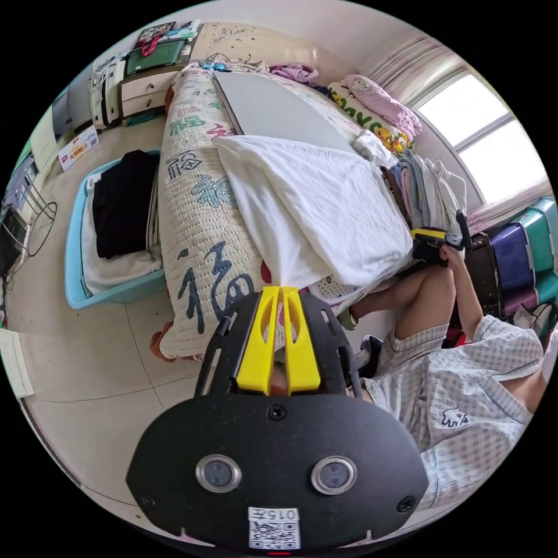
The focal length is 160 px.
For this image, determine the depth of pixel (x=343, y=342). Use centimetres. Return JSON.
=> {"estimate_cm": 7.6}
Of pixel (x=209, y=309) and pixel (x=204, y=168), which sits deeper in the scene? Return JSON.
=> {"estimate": "pixel (x=204, y=168)"}
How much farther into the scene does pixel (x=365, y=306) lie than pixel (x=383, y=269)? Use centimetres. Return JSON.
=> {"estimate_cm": 37.7}
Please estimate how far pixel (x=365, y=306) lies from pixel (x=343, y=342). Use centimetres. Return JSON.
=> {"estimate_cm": 73.3}
